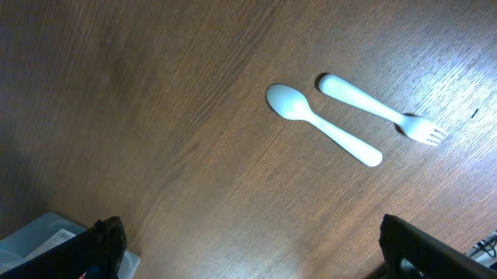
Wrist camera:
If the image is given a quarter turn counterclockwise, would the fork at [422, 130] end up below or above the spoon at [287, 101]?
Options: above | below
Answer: above
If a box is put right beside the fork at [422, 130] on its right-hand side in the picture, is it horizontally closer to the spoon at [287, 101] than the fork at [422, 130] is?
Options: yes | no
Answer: no
